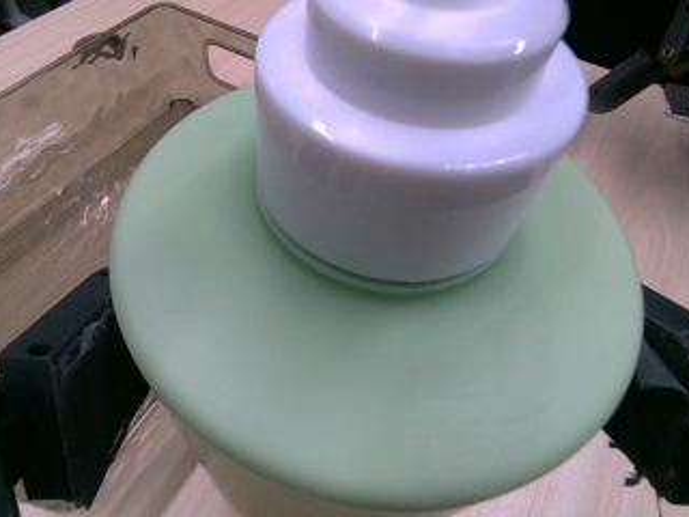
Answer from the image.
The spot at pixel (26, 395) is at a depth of 2.4 in.
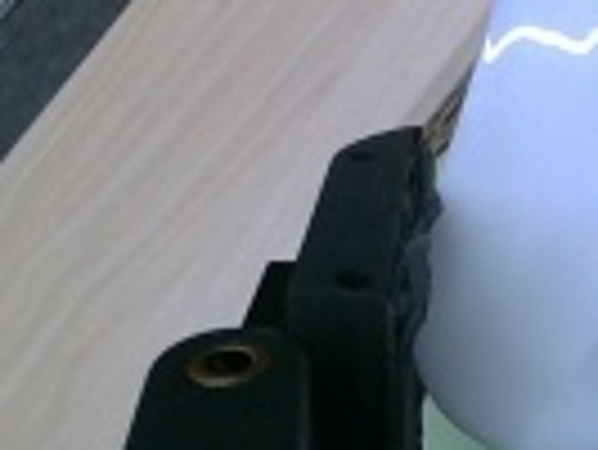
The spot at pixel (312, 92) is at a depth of 18.8 in.
